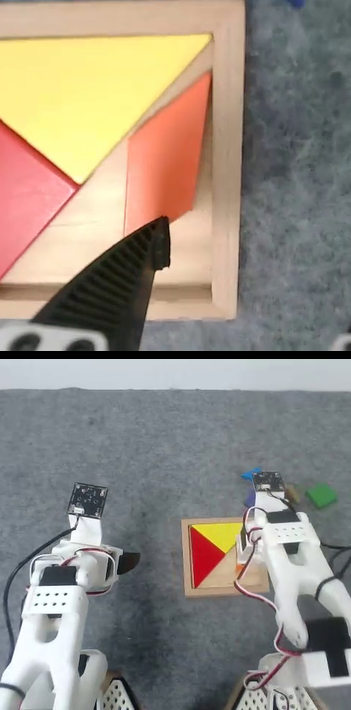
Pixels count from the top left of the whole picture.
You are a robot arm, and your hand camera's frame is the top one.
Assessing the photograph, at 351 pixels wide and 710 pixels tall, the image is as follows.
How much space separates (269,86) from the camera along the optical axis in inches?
4.63

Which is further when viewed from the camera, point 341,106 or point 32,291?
point 32,291

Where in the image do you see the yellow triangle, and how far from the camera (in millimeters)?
(81, 88), 118 millimeters

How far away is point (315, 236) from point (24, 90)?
0.410ft

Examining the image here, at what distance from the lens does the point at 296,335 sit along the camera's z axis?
15.1 centimetres

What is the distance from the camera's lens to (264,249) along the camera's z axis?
0.140m

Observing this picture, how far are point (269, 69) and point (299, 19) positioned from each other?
18 mm

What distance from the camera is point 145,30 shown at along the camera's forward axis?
0.355ft

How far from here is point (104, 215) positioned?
138mm

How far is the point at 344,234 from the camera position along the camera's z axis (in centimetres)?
13.4

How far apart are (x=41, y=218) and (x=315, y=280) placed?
117mm

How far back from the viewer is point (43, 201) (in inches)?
5.24

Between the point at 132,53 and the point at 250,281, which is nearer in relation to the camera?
the point at 132,53

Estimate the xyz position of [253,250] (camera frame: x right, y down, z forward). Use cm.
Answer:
(3.3, 3.2, 14.0)

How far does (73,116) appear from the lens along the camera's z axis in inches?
4.79

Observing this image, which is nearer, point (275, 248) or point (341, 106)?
point (341, 106)

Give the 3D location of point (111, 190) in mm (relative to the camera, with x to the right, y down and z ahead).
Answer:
(-26, 6, 134)

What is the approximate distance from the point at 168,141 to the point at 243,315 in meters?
0.087
